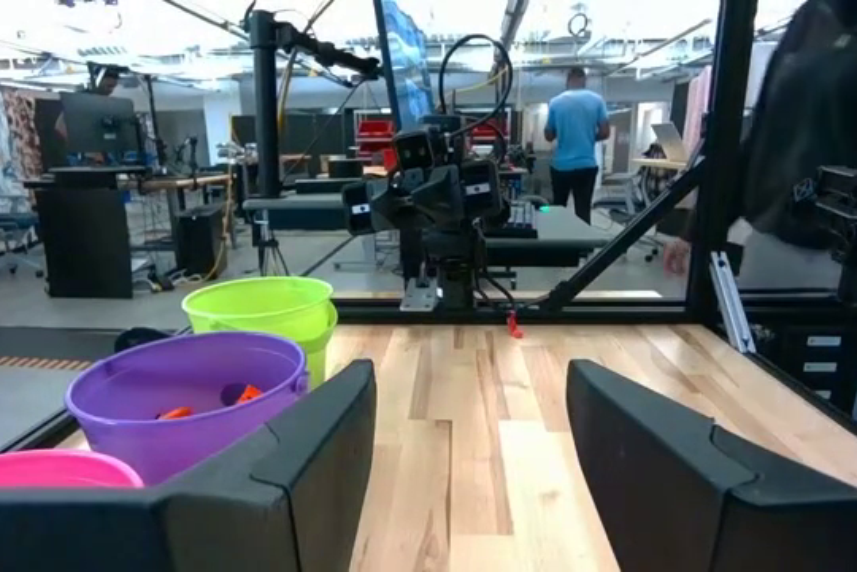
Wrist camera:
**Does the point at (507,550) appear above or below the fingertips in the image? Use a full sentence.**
The point at (507,550) appears below the fingertips in the image.

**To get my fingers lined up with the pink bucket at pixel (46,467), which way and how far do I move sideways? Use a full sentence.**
The horizontal offset in the image from the tool tip to the pink bucket is 0.196 m to the left.

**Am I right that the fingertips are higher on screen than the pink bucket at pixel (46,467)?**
Yes.

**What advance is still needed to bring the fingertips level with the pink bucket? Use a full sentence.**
To be level with the pink bucket, the gripper must still advance 0.107 m.

